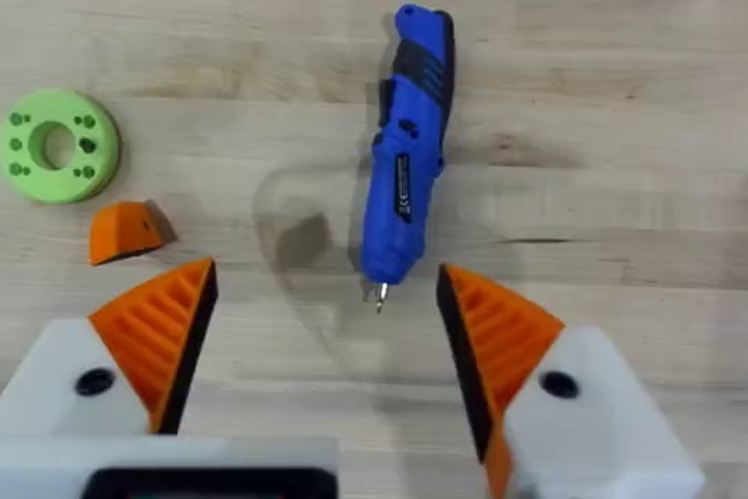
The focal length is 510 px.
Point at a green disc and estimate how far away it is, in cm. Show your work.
Location: (53, 108)
Edges: (57, 89), (57, 201)
Size in pixels = 201 - 89 = 112 px
Physical size ≈ 8.6 cm
Distance = focal length × physical size / size in pixels = 510 × 8.6 / 112 = 39.2 cm
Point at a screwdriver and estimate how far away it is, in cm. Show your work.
Location: (416, 90)
Edges: (373, 156), (443, 164)
Size in pixels = √((443 - 373)² + (164 - 156)²) = 70 px
Physical size ≈ 5.4 cm
Distance = focal length × physical size / size in pixels = 510 × 5.4 / 70 = 39.3 cm
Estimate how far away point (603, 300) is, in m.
0.409
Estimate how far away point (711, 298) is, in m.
0.407
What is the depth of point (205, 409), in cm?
42.5
